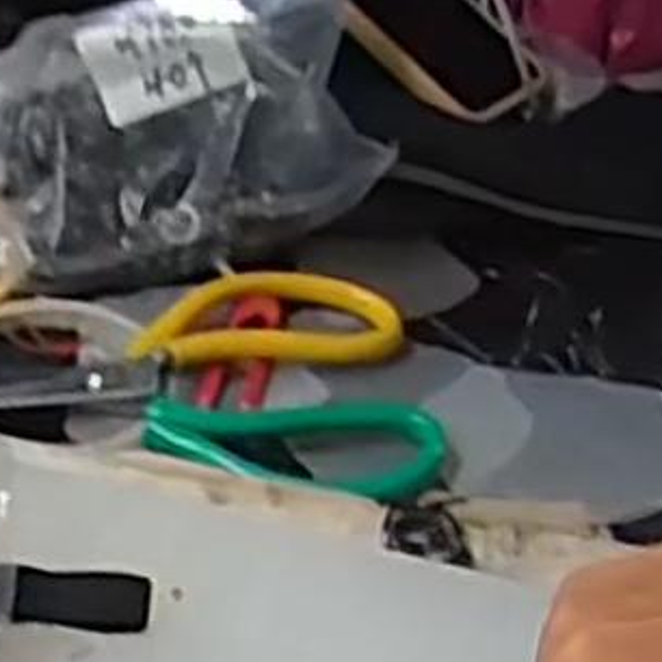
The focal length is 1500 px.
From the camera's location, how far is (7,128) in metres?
0.61

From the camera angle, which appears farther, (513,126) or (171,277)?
(513,126)

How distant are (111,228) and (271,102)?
0.08 m

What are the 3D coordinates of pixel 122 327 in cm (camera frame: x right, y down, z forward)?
(-7.8, -0.1, 56.8)

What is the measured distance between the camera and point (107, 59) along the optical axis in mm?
588

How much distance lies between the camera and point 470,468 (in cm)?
52.8

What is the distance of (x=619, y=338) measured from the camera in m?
0.59

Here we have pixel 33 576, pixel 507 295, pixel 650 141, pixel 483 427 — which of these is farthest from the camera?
pixel 650 141

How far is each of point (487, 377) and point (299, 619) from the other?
7.33 inches

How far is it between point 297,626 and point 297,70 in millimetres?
257

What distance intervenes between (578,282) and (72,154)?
0.21 meters

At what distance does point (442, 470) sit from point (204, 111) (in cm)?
17.4

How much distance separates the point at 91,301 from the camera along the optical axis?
0.58 m

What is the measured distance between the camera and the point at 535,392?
1.881 ft

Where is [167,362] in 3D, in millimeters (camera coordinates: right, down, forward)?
(-59, 11, 544)

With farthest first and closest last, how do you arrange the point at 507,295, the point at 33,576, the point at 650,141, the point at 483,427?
the point at 650,141, the point at 507,295, the point at 483,427, the point at 33,576

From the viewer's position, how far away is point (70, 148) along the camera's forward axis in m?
0.60

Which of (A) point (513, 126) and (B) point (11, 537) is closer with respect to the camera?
(B) point (11, 537)

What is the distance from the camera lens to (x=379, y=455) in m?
0.53

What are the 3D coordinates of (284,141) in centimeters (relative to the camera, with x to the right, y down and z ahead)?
(-1.8, -7.5, 60.1)

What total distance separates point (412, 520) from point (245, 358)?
0.374 ft

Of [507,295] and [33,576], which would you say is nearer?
[33,576]

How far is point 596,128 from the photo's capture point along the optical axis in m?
0.72
